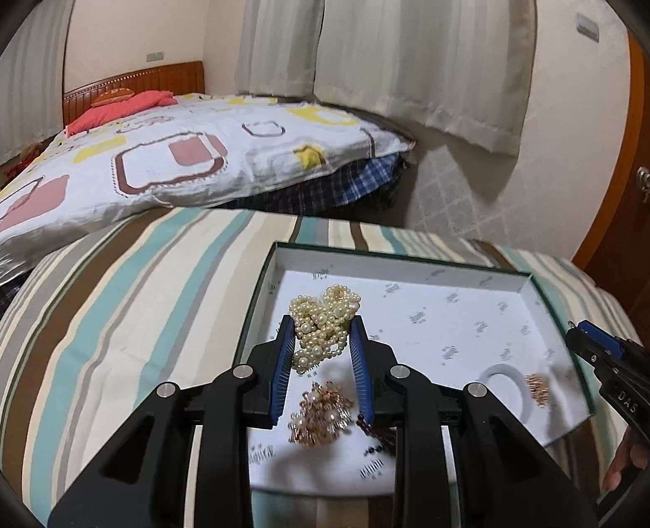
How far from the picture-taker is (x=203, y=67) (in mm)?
1710

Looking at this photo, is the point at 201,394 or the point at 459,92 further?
the point at 459,92

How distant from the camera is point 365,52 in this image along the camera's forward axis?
0.69 m

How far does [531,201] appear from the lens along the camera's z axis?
0.62 m

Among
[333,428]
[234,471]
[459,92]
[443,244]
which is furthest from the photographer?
[459,92]

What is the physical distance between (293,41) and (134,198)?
102.1 cm

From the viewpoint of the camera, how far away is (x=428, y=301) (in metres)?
0.26

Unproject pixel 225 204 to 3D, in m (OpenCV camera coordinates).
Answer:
(-0.206, -0.122, 0.491)

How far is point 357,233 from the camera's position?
376mm

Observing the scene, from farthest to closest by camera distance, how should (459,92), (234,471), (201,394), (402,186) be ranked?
(402,186), (459,92), (201,394), (234,471)

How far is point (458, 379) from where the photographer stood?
0.19 meters

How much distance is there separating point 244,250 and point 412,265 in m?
0.19

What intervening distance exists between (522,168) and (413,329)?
760 millimetres

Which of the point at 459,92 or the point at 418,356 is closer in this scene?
the point at 418,356

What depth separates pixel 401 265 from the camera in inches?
10.31

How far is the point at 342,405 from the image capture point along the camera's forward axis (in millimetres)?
162

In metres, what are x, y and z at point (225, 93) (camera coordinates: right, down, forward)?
(-0.844, -1.441, 1.699)

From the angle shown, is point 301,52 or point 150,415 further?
point 301,52

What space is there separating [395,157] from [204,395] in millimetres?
833

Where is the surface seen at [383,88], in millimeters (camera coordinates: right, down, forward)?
(202, -603, 714)

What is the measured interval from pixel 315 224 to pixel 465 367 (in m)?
0.29

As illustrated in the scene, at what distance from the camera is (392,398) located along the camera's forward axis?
6.7cm

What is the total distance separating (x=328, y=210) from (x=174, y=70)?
88.81 inches
